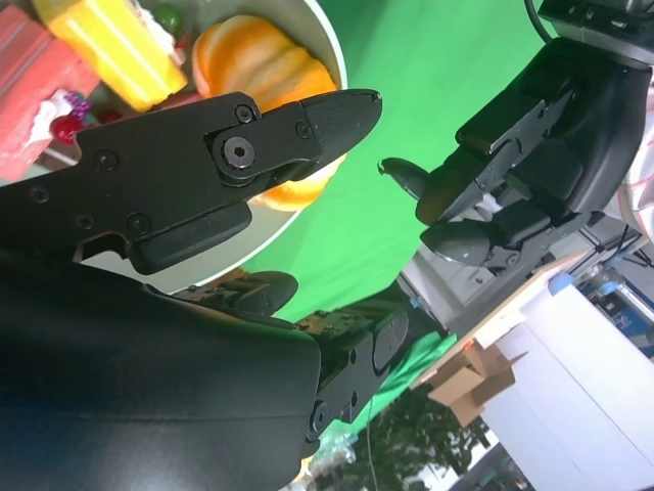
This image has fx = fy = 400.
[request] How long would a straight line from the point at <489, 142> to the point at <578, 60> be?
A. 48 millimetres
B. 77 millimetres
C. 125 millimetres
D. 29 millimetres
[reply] B
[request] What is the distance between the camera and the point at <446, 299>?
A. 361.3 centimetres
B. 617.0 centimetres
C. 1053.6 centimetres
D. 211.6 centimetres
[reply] D
